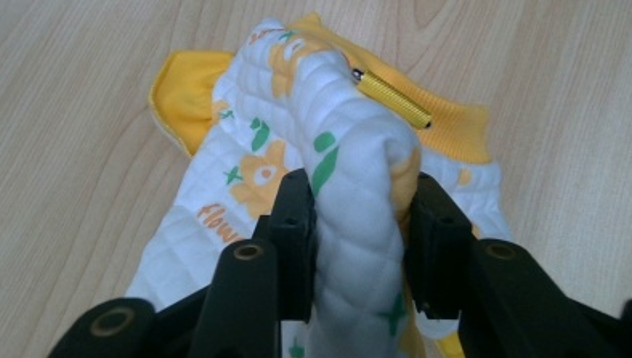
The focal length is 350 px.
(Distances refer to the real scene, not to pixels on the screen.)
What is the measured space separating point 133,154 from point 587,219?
8.84 inches

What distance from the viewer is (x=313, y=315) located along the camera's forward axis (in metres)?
0.082

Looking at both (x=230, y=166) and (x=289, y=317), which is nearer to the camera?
(x=289, y=317)

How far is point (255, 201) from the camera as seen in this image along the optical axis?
0.123m

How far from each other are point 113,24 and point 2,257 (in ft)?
0.444

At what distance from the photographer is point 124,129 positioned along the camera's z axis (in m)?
0.182

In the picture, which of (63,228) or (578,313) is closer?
(578,313)

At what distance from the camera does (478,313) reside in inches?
2.57

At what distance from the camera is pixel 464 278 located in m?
0.073

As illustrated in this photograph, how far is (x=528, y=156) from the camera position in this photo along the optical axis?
0.166 metres

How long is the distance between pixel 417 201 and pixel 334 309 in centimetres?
3.2

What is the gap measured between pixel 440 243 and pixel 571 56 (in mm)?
159

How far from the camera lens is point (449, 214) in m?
0.078

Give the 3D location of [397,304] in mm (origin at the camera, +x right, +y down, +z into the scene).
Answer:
(18, 28, 78)

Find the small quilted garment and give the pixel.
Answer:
(300, 145)

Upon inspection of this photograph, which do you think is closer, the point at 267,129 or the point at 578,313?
the point at 578,313

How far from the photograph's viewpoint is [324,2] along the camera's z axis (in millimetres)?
185

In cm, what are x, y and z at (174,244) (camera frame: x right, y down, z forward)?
(-4.9, 2.3, 12.0)
